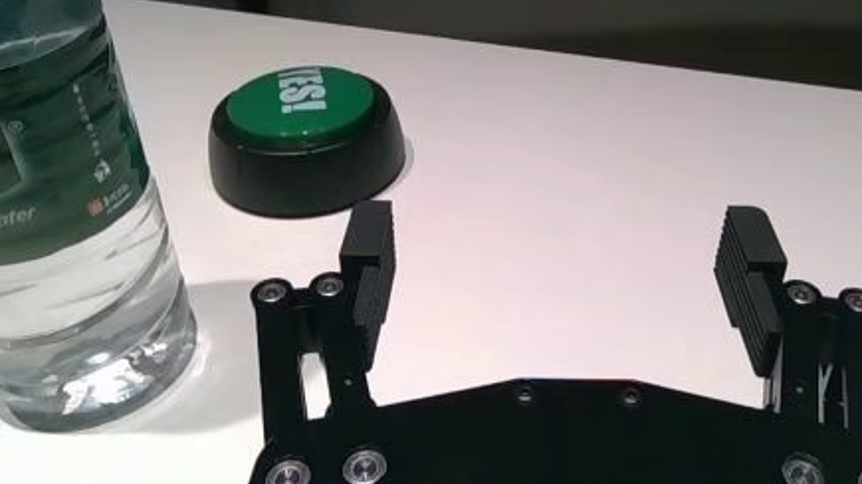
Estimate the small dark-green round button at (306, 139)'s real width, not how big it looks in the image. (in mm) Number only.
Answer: 81
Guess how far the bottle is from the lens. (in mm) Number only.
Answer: 184
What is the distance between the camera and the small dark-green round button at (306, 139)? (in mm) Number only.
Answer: 321
